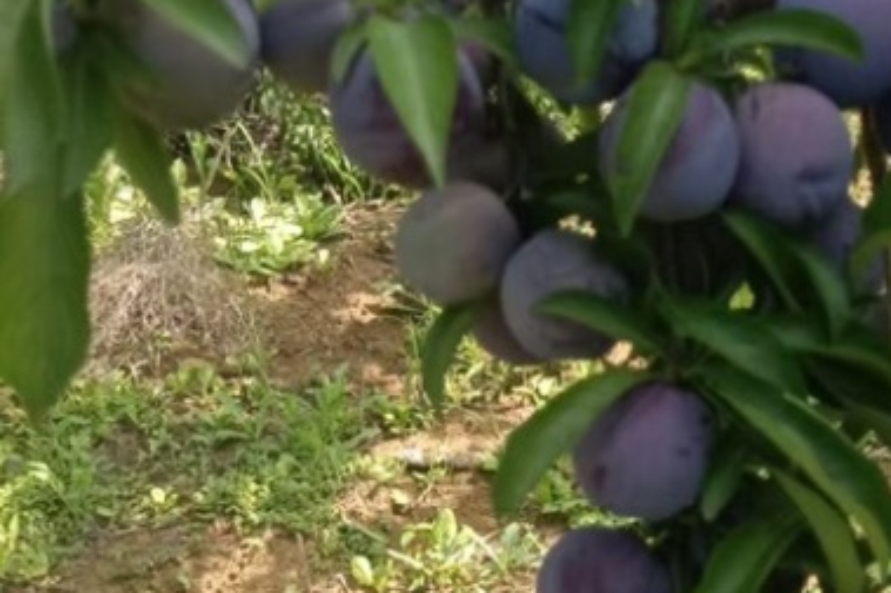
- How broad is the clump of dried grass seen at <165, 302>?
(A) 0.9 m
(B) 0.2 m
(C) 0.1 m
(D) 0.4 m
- B
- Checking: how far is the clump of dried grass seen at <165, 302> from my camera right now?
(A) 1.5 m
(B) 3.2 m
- B
